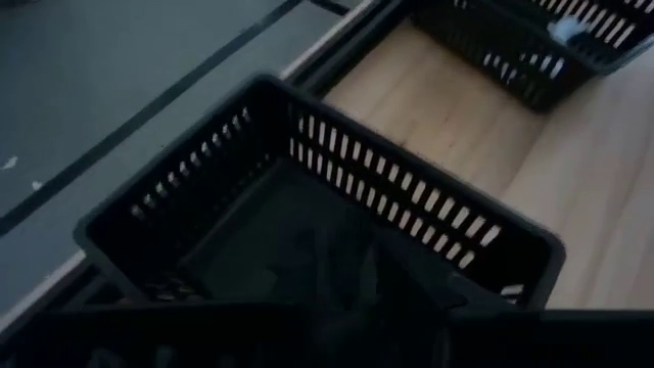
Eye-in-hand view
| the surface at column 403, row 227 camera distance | 172 millimetres |
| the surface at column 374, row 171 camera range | 161 millimetres |
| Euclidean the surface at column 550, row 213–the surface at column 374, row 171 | 106 millimetres |
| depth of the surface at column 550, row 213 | 183 millimetres |
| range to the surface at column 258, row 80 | 166 millimetres |
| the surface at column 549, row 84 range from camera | 199 millimetres |
